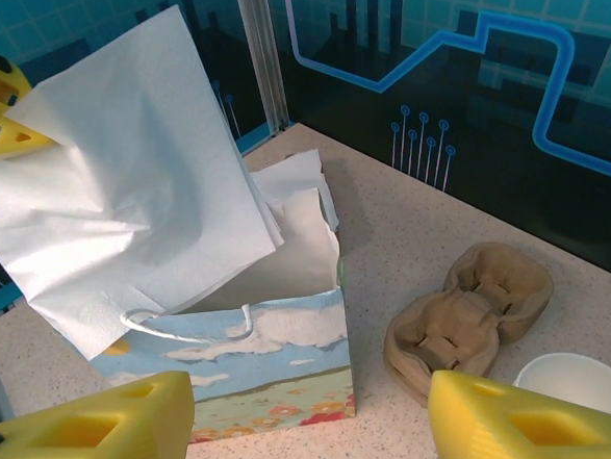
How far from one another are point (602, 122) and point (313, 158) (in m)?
0.419

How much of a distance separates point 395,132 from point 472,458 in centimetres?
69.6

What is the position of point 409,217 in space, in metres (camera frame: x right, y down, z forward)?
(0.174, -0.021, 0.681)

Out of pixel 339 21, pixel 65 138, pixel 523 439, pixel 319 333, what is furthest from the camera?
pixel 339 21

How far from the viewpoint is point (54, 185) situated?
9.13 inches

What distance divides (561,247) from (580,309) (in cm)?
10.6

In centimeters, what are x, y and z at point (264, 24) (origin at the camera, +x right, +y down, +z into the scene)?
(-7.9, -39.9, 79.9)

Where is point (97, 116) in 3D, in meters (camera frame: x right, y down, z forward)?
(-0.115, -0.063, 0.225)

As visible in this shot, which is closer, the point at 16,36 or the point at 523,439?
the point at 523,439

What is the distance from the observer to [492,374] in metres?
0.487

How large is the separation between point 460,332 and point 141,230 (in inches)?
14.10

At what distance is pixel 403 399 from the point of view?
0.482 metres

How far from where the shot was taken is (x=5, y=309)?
687 millimetres

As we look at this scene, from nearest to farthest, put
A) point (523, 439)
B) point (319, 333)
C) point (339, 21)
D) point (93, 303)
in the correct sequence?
point (523, 439), point (93, 303), point (319, 333), point (339, 21)

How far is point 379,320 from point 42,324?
52.3 cm

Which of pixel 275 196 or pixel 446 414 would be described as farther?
pixel 275 196

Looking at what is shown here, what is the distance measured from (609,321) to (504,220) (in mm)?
202

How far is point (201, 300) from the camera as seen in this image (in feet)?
1.070

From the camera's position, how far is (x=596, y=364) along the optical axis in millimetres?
305

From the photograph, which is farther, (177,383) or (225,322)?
(225,322)

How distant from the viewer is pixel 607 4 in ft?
1.334

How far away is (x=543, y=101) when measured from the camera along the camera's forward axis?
50.2cm

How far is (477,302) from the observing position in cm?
45.2
